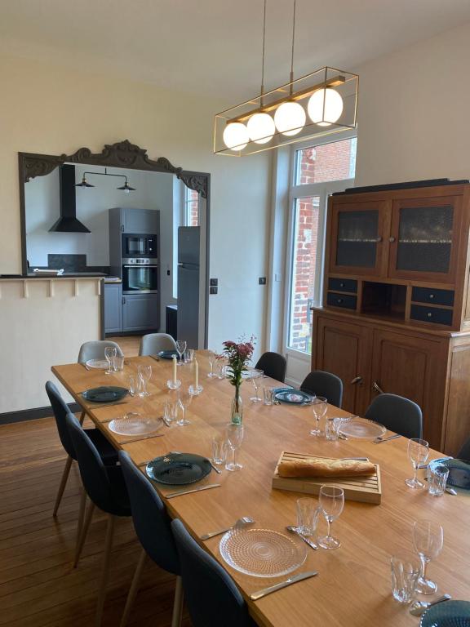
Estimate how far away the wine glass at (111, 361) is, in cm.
319.9
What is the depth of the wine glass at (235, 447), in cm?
202.5
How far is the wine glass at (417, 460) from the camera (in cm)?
192.8
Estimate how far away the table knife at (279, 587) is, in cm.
128.0
